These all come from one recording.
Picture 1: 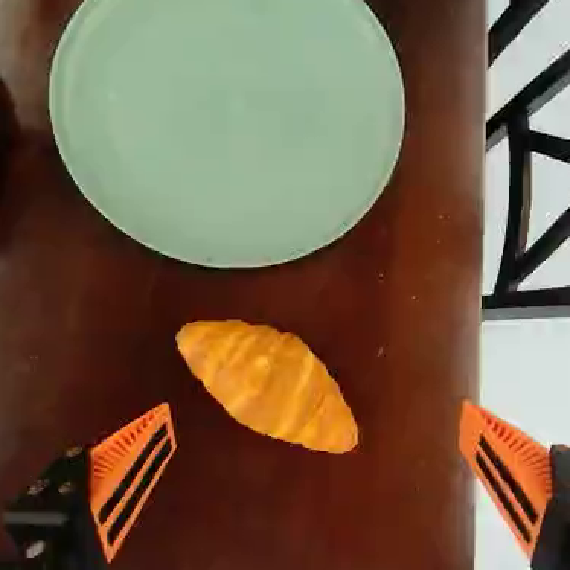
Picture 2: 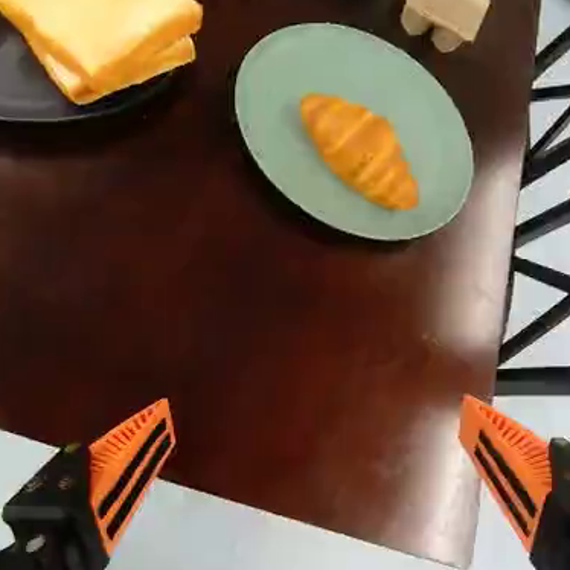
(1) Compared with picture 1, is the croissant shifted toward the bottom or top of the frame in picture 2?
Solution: top
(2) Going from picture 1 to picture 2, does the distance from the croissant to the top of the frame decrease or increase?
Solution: decrease
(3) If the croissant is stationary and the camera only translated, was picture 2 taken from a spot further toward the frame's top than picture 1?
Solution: no
